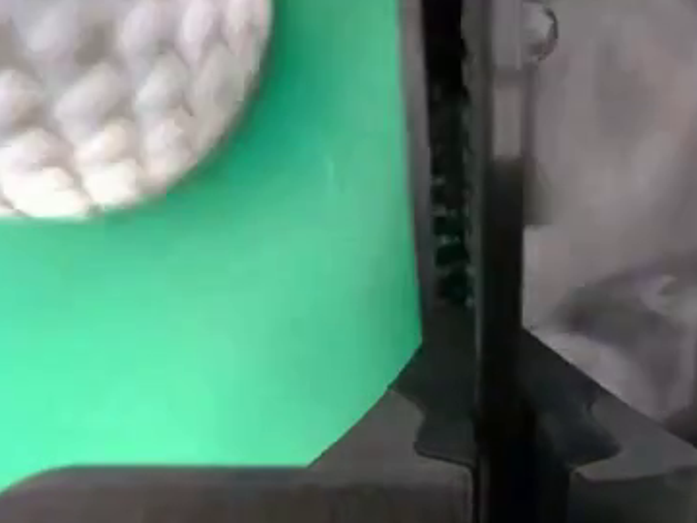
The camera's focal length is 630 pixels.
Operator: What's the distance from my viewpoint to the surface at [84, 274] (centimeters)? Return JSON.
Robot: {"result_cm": 20.7}
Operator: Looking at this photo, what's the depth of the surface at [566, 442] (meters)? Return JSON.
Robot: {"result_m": 0.061}
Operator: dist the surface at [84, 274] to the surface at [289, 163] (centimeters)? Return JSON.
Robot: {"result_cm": 7.4}
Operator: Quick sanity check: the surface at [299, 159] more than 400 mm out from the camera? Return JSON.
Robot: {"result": false}
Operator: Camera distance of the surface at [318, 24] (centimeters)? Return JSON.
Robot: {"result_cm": 19.6}
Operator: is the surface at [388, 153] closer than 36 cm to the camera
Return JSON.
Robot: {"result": true}
